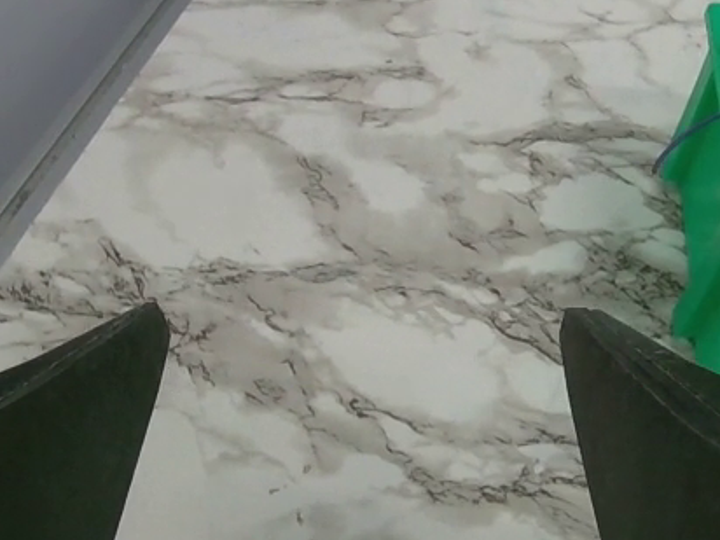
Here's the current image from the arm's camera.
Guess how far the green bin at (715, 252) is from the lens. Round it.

24 centimetres

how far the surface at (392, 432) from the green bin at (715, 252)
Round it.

14 centimetres

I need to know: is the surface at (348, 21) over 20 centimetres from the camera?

yes

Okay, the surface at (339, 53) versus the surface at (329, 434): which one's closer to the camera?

the surface at (329, 434)

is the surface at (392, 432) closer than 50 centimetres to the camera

yes

